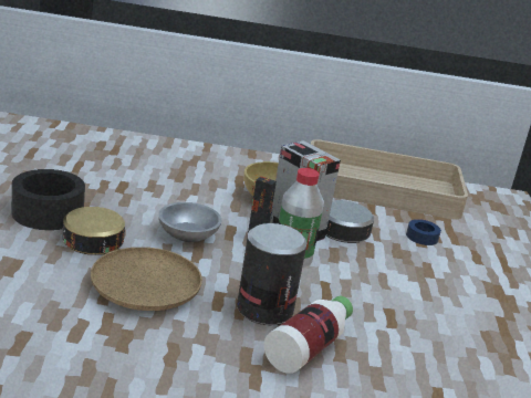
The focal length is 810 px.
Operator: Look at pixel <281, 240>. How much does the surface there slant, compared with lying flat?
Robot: 0 deg.
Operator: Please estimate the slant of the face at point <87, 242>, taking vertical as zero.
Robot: 0 deg.
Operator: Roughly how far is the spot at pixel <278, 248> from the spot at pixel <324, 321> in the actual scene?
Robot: 102 mm.
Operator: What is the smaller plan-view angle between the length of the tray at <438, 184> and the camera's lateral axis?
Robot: 6 deg.
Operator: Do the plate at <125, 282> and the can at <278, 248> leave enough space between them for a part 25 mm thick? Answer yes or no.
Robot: Yes.
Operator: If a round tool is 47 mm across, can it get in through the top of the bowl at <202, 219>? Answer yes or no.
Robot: Yes.
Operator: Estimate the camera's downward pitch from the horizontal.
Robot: 26 deg.
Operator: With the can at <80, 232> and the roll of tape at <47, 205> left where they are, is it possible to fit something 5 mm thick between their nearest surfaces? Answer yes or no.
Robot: Yes.
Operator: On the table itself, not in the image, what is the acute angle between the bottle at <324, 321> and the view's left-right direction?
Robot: 54 deg.
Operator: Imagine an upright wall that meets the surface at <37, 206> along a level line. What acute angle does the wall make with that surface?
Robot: 0 deg.
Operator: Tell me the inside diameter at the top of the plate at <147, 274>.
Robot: 139 mm.
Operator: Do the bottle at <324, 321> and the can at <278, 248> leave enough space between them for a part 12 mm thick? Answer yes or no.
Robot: Yes.
